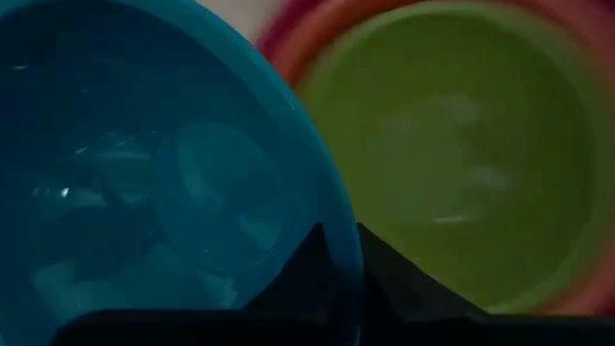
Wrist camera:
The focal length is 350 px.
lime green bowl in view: Yep
